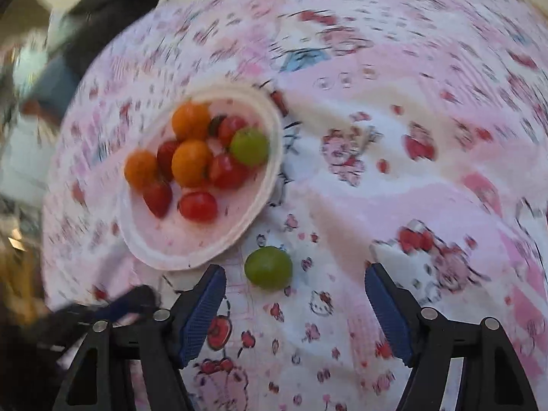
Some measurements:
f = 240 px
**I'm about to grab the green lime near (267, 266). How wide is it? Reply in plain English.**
The physical width of the green lime near (267, 266) comes out to 33 millimeters.

